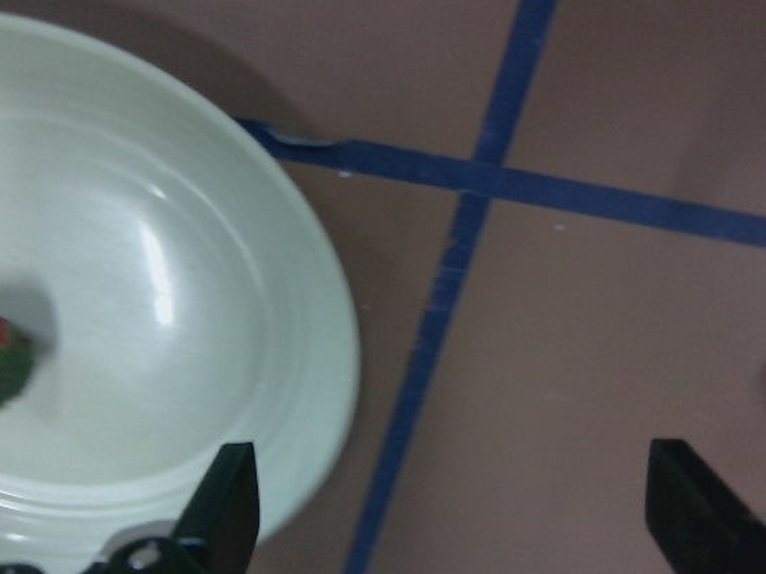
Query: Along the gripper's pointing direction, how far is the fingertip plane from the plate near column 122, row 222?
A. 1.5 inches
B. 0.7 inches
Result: A
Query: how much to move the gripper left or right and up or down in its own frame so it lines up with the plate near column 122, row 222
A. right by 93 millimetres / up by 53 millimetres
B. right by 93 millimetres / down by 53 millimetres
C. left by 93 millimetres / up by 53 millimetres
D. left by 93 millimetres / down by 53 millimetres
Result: C
